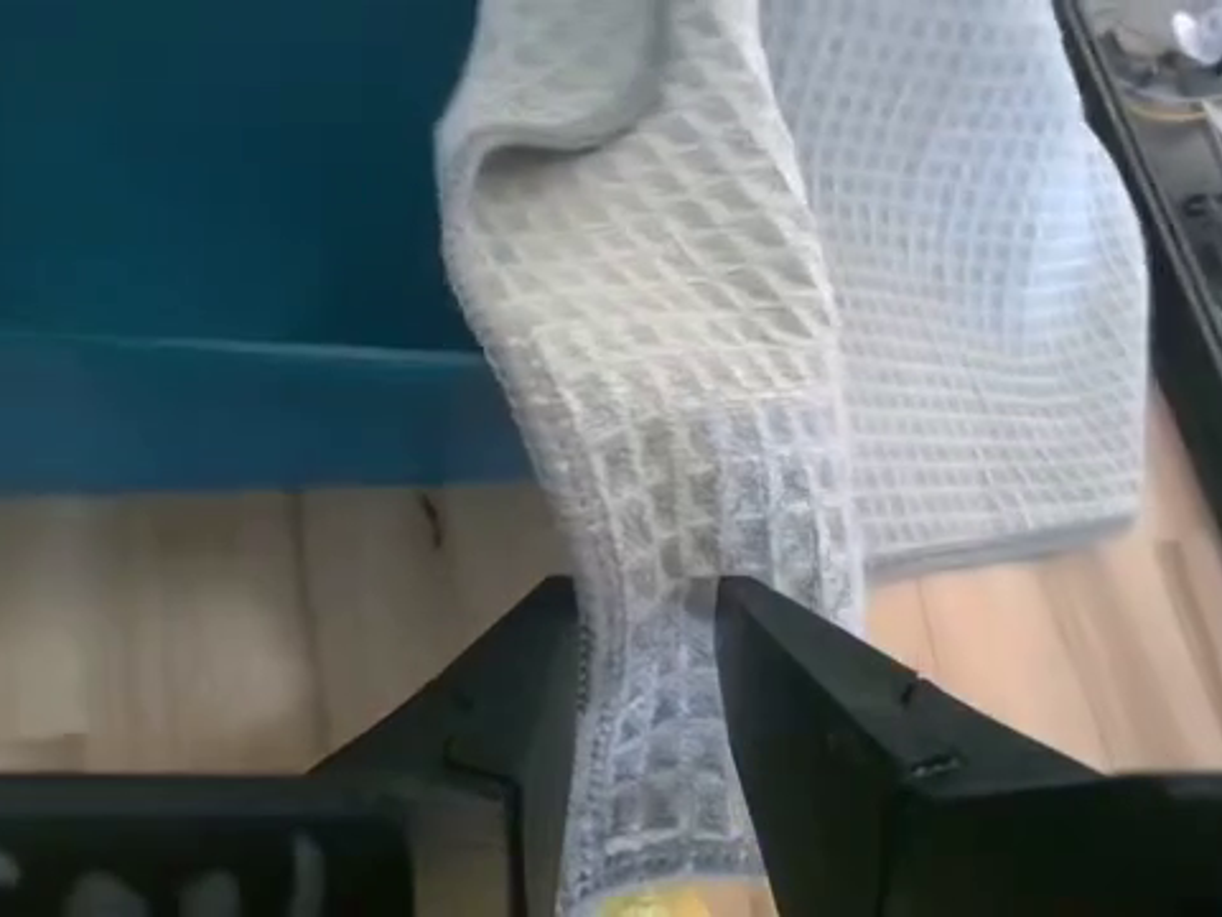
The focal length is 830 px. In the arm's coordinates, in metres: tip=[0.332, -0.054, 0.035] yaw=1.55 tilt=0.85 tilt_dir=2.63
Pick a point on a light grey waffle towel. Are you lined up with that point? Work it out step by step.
Light grey waffle towel: at (795, 245)
Spot straight below the gripper: (655, 604)
Offset right in the image ≈ 0.013 m
Offset up in the image ≈ 0.049 m
Image right, in the arm's axes = (cos(yaw), sin(yaw)) = (cos(1.55), sin(1.55)) = (0.021, 1.000)
Image up, in the arm's axes = (-sin(yaw), cos(yaw)) = (-1.000, 0.021)
Move = offset right × image right + offset up × image up = 0.013 × (0.021, 1.000) + 0.049 × (-1.000, 0.021) = (-0.049, 0.014) m
New position = tip + move = (0.332, -0.054) + (-0.049, 0.014) = (0.283, -0.040) m
Length of the move = √((-0.049)² + 0.014²) = 0.051 m
Lined up (within 0.02 m)? 0.051 ≥ 0.02, so no
